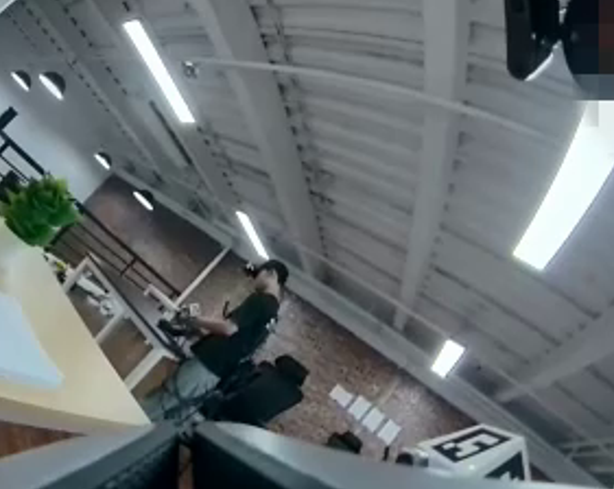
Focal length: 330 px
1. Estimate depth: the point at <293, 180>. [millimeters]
3679 millimeters.
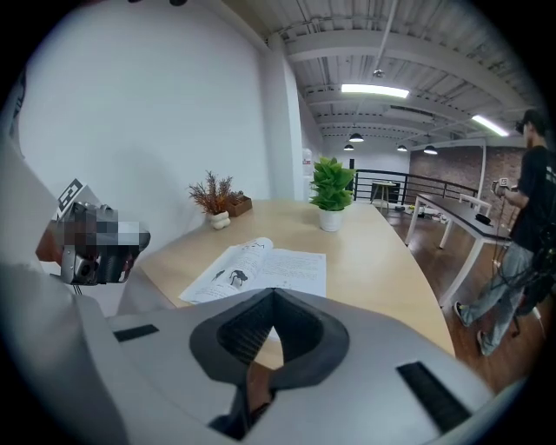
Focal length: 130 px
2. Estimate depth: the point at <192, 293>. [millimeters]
281 millimeters.
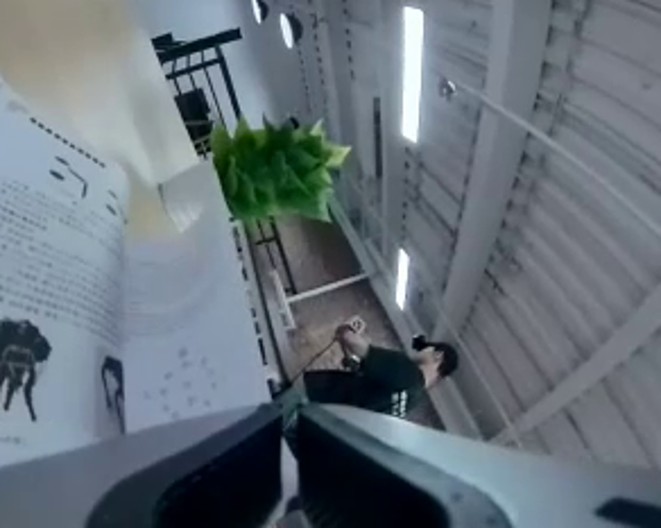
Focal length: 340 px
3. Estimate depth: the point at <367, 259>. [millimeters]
4592 millimeters.
